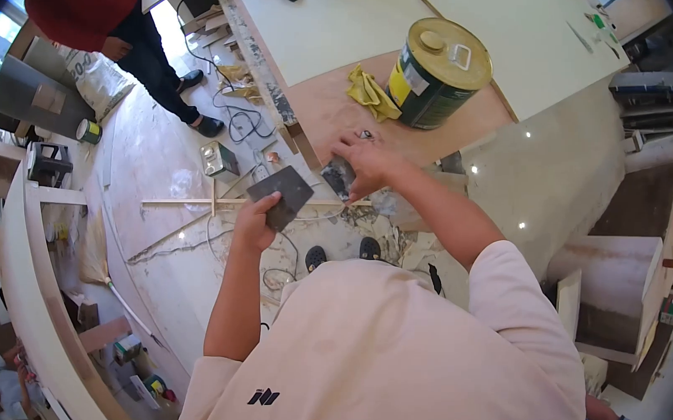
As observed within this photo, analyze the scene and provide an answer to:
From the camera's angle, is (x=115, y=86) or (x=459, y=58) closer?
(x=459, y=58)

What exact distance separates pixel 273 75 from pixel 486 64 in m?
0.48

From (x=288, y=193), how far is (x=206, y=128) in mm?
1157

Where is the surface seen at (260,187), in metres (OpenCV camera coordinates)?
(-0.145, -0.043, 0.475)

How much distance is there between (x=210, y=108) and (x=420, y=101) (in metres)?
1.35

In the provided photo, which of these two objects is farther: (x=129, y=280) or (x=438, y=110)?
(x=129, y=280)

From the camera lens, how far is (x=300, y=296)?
0.34m

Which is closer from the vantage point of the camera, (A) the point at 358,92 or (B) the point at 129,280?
(A) the point at 358,92

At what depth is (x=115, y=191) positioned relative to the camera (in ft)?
4.26

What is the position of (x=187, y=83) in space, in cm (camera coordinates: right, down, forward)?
(-96.4, -82.3, 131.0)

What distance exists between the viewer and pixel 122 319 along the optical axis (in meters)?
1.28

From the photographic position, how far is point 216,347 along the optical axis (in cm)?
32.6

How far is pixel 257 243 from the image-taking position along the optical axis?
1.440 feet

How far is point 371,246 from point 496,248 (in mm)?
1005

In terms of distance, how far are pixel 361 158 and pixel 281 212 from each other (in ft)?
0.58

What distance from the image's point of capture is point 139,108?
1343 mm

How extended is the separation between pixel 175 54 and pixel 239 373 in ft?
7.07

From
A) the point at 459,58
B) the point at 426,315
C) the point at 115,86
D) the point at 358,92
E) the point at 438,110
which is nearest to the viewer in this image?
the point at 426,315

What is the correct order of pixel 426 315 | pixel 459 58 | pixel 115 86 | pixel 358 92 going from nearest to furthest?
pixel 426 315, pixel 459 58, pixel 358 92, pixel 115 86

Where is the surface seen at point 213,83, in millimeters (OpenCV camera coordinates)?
(-790, -820, 1374)

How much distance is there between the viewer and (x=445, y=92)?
1.210 ft

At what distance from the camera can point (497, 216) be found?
4.199ft

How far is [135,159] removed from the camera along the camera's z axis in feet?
4.30
